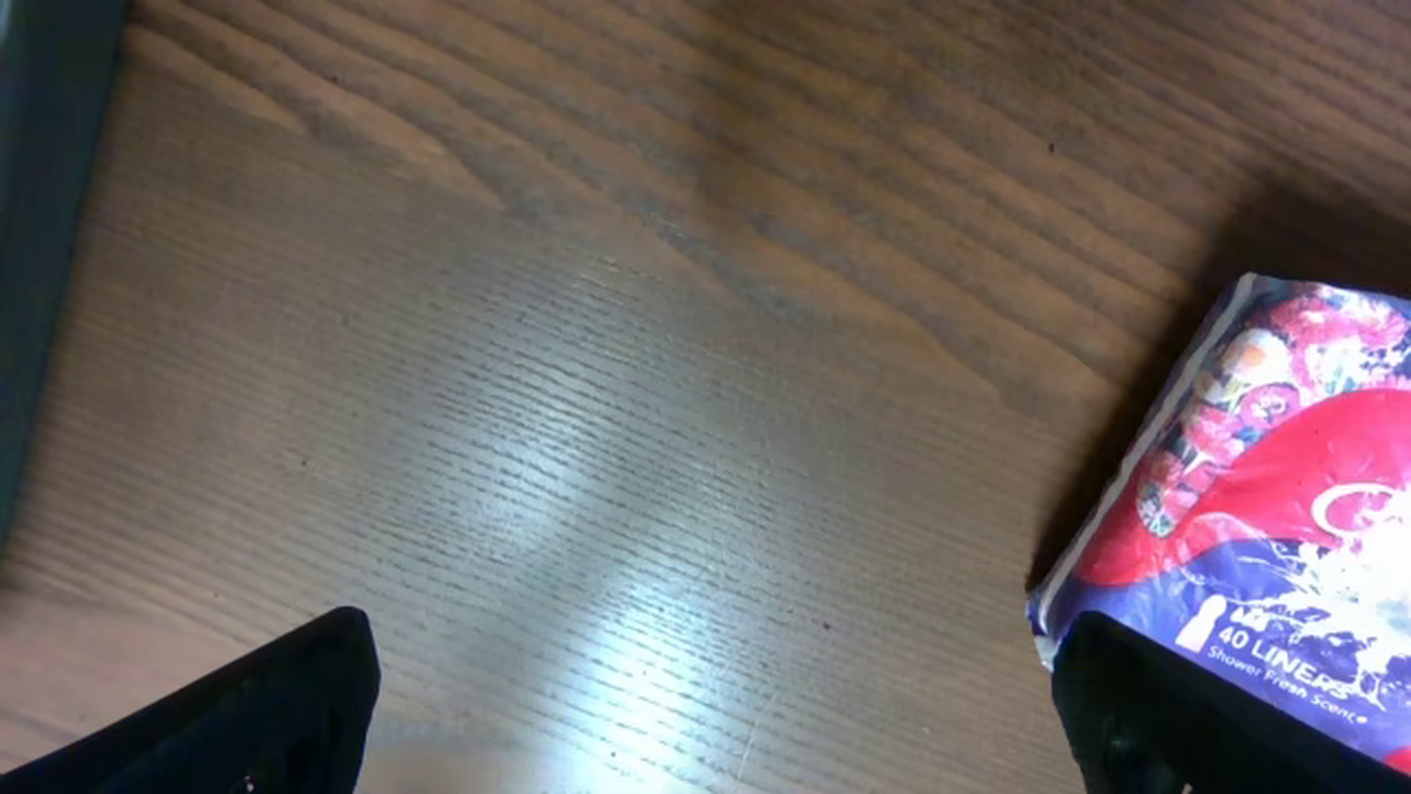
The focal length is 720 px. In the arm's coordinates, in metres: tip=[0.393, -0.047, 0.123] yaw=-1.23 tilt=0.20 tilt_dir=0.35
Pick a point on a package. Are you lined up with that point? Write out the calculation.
Package: at (1237, 552)
Where the gripper would land: (708, 397)
Offset right in the image ≈ 0.133 m
Offset up in the image ≈ -0.024 m
Image right, in the arm's axes = (cos(yaw), sin(yaw)) = (cos(-1.23), sin(-1.23)) = (0.334, -0.942)
Image up, in the arm's axes = (-sin(yaw), cos(yaw)) = (0.942, 0.334)
Move = offset right * image right + offset up * image up = 0.133 * (0.334, -0.942) + (-0.024) * (0.942, 0.334) = (0.022, -0.133) m
Target = tip + move = (0.393, -0.047) + (0.022, -0.133) = (0.415, -0.180) m
Length of the move = sqrt(0.022^2 + (-0.133)^2) = 0.135 m
Lined up (within 0.02 m)? 0.135 >= 0.02, so no
